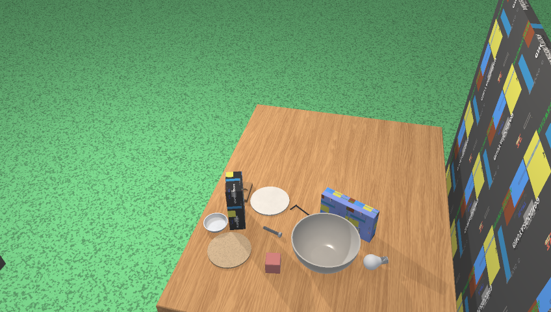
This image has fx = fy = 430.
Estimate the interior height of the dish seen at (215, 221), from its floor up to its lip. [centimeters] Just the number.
1.0
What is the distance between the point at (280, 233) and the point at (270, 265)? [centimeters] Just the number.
10.9
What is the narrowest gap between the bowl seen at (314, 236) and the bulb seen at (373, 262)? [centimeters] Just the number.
2.4
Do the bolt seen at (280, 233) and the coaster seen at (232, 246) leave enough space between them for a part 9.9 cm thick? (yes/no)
no
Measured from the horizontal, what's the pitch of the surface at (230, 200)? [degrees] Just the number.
90
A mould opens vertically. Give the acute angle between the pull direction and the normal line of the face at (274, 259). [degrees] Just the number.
0
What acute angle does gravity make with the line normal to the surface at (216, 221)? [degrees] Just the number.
0
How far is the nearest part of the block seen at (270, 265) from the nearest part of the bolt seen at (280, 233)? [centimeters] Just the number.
6.7
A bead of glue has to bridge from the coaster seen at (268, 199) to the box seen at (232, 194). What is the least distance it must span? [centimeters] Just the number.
1.8
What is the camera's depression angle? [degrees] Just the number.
40
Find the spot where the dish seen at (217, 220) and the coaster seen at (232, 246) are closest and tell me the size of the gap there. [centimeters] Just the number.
0.8
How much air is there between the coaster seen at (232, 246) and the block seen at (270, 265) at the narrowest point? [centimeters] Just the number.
4.2
